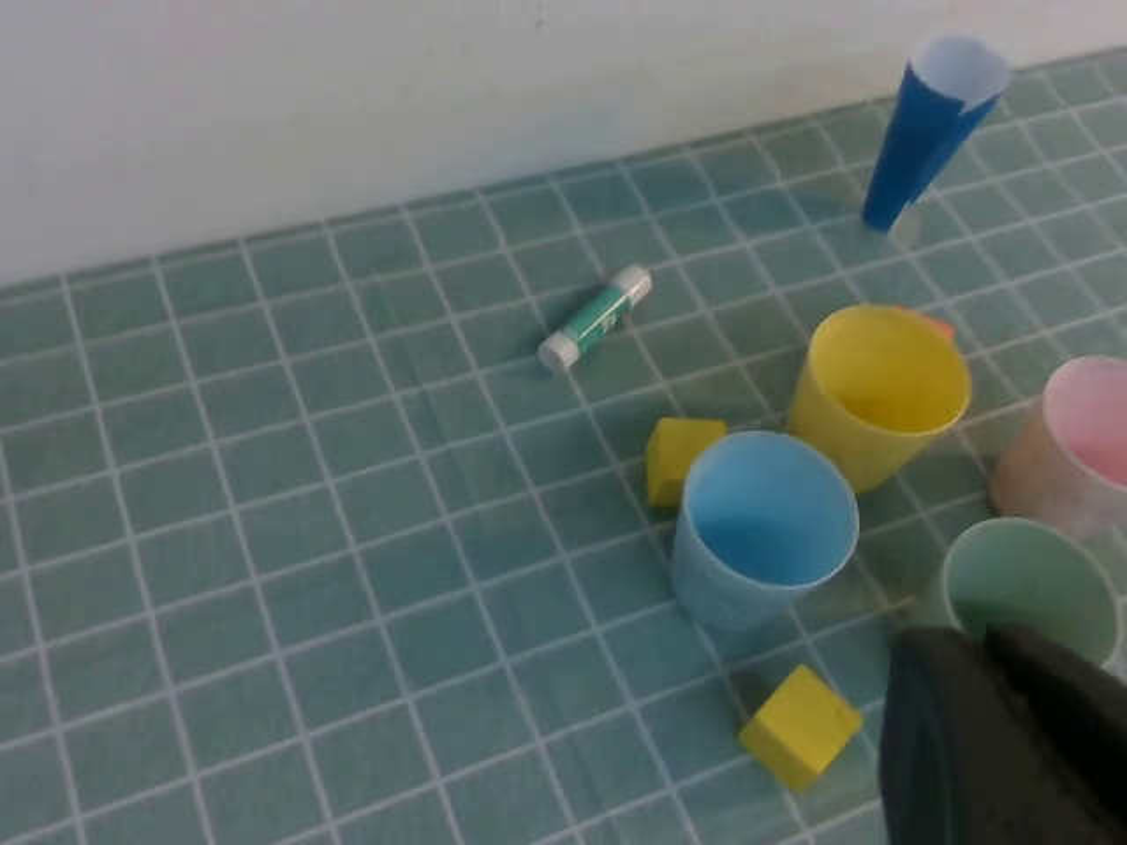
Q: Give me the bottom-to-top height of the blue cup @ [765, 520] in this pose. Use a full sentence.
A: The blue cup @ [765, 520] rises 0.083 m from the work surface.
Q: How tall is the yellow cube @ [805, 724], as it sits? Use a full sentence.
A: The yellow cube @ [805, 724] stands 0.037 m high.
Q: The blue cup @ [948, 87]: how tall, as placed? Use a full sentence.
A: The blue cup @ [948, 87] stands 0.117 m high.
